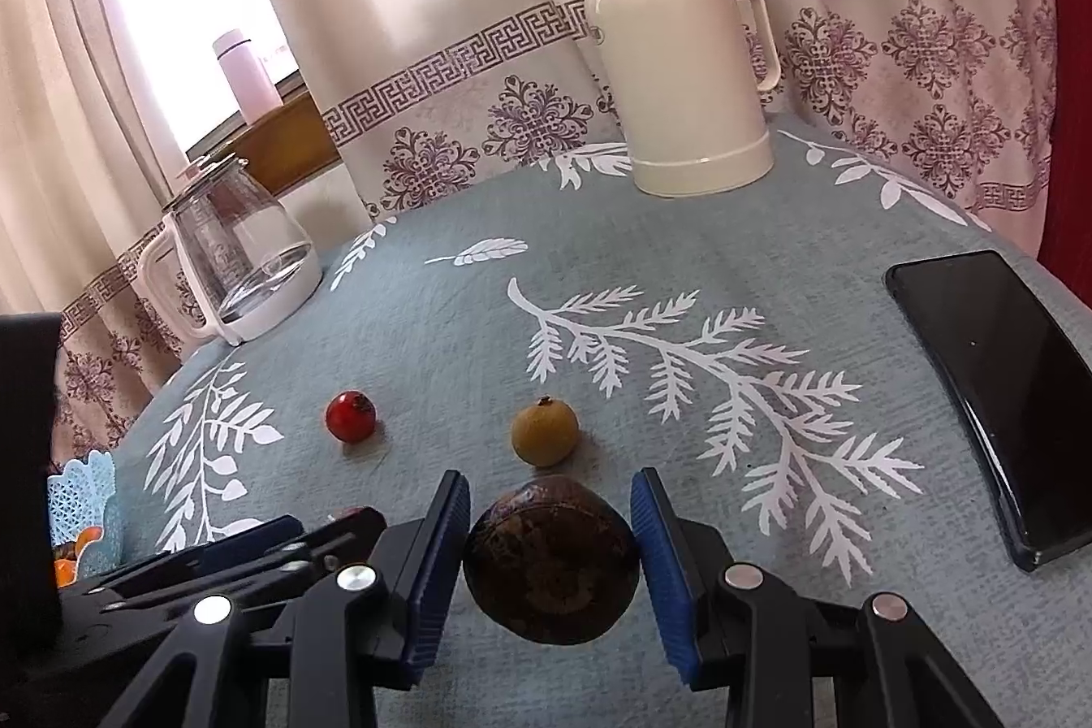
Query: Which of the dark brown round fruit @ column 552, row 561 or the tan fruit @ column 543, row 433 survives longer if the picture is cropped downward from its top? Return JSON.
Result: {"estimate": "the dark brown round fruit"}
Query: If the dark brown round fruit @ column 552, row 561 and the small red fruit @ column 349, row 418 swapped places, would the dark brown round fruit @ column 552, row 561 end up farther from the camera than it is now? Return JSON.
Result: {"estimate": "yes"}
Query: Suppose a sound pulse were emitted from the camera. Which would it hit later, the small red fruit @ column 349, row 418 or the dark brown round fruit @ column 552, row 561? Return JSON.
Result: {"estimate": "the small red fruit"}
Query: If every pixel's x is replaced by the image width minus x, which side of the dark brown round fruit @ column 552, row 561 does the small red fruit @ column 349, row 418 land on, left or right? Return JSON.
Result: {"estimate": "right"}
Query: Turn this photo 90° to the right: does the small red fruit @ column 349, row 418 end up below or above the tan fruit @ column 543, row 433? Return JSON.
Result: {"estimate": "above"}
Query: Turn the image a quarter turn anticlockwise: which of the tan fruit @ column 543, row 433 or the dark brown round fruit @ column 552, row 561 is then nearer the left-hand edge? Return JSON.
Result: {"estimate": "the tan fruit"}
